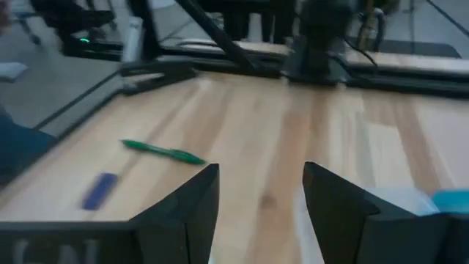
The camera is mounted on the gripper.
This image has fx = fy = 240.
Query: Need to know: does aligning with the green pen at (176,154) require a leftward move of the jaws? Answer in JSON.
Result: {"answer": true}
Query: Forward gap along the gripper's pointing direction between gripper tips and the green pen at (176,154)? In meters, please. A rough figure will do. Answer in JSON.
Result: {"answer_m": 0.21}
